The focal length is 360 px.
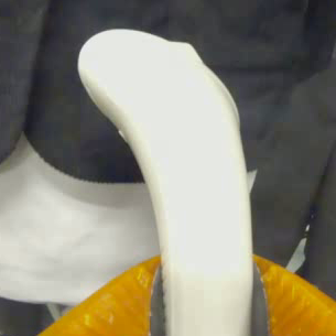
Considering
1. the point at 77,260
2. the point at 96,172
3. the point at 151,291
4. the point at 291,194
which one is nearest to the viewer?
the point at 151,291

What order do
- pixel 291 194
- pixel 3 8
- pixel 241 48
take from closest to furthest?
pixel 3 8, pixel 241 48, pixel 291 194

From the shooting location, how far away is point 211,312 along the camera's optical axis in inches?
4.28

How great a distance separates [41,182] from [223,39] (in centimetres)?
17.9

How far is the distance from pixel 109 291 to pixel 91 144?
14.1 cm

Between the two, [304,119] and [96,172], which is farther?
[304,119]

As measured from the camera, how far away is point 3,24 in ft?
0.610

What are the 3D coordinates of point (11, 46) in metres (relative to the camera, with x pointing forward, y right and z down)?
(0.194, -0.100, -0.081)

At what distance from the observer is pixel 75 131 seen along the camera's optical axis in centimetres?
23.4

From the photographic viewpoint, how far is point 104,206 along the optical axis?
0.922 feet

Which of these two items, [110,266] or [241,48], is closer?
[241,48]

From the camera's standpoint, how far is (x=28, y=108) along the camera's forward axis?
225 mm

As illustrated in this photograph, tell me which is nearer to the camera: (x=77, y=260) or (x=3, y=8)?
(x=3, y=8)

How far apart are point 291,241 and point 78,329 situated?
3.334ft

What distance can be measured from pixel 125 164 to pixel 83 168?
1.23 inches

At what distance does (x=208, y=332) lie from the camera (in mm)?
106

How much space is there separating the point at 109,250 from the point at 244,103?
0.596ft

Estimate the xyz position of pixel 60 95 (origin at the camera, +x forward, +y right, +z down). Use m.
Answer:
(0.221, -0.072, -0.052)

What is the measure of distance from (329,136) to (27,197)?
0.715 m

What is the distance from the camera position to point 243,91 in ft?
0.773

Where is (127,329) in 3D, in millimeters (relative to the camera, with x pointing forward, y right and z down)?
(98, -14, 57)

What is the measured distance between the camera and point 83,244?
0.965ft

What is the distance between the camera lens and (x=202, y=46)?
213 millimetres
